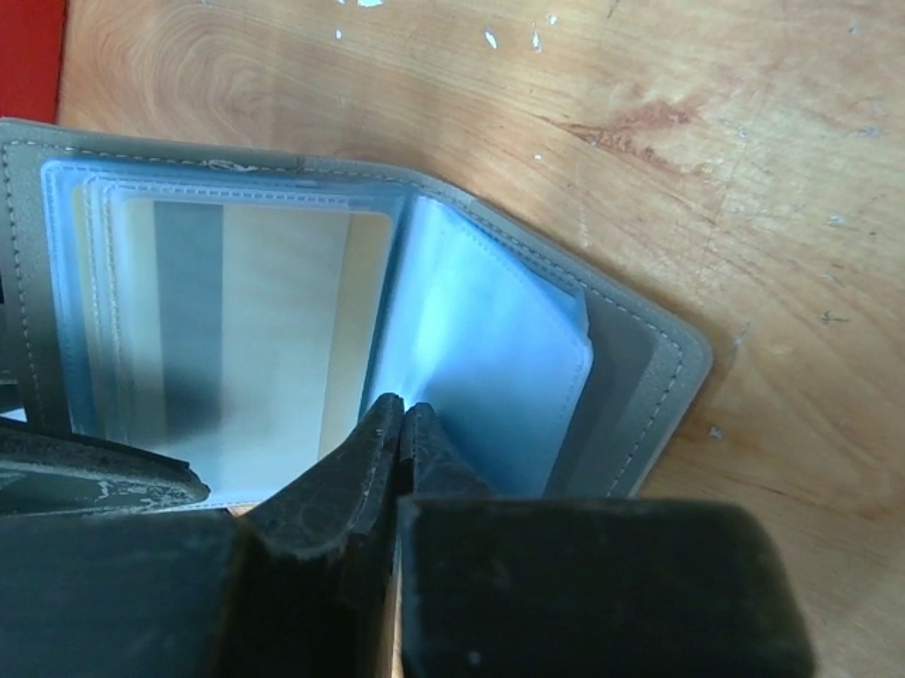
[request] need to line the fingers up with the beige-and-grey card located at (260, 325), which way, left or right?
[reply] Left
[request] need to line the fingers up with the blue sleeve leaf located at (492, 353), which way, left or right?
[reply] Right
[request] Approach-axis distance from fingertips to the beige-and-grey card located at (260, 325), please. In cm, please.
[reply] 0.9 cm
